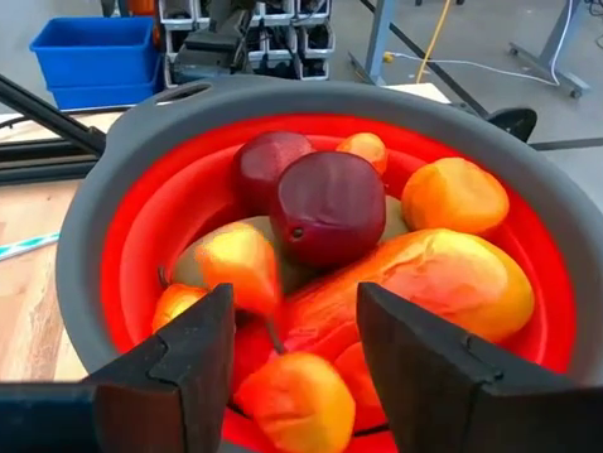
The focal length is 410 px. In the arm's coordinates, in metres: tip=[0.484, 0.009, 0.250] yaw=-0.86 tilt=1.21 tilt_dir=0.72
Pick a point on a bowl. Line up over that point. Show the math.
Bowl: at (114, 189)
Where the gripper would land: (292, 352)
Gap right in the picture ≈ -0.070 m
Gap up in the picture ≈ 0.069 m
Picture right, in the arm's axes = (cos(yaw), sin(yaw)) = (cos(-0.86), sin(-0.86)) = (0.652, -0.758)
Picture up, in the arm's axes = (-sin(yaw), cos(yaw)) = (0.758, 0.652)
Move = gap right · picture right + gap up · picture up = -0.070 · (0.652, -0.758) + 0.069 · (0.758, 0.652) = (0.007, 0.098) m
Target = tip + move = (0.484, 0.009) + (0.007, 0.098) = (0.491, 0.107) m
Distance to move = √(0.007² + 0.098²) = 0.098 m
Lined up before moving (within 0.02 m)? 0.098 ≥ 0.02, so no
